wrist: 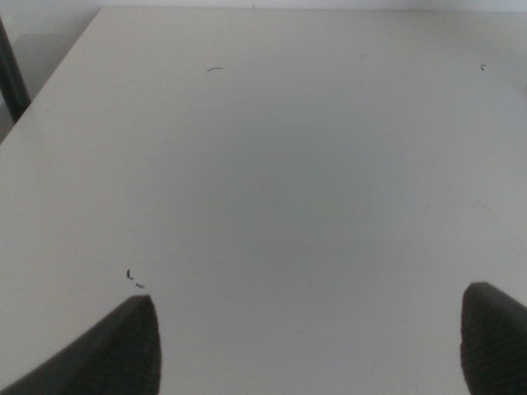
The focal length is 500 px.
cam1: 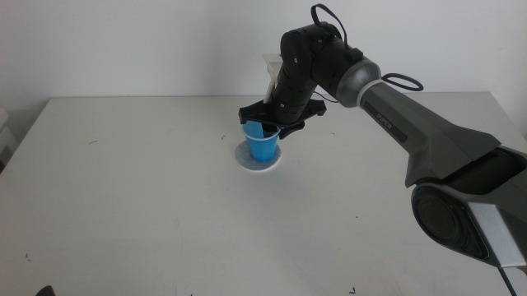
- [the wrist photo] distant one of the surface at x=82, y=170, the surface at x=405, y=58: The surface at x=405, y=58.
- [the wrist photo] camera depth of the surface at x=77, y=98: 449 millimeters.
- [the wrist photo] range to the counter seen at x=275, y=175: 360 millimeters.
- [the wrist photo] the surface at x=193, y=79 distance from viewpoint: 470 millimeters.
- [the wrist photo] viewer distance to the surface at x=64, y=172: 367 millimeters.
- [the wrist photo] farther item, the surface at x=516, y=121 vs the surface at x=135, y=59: The surface at x=135, y=59.
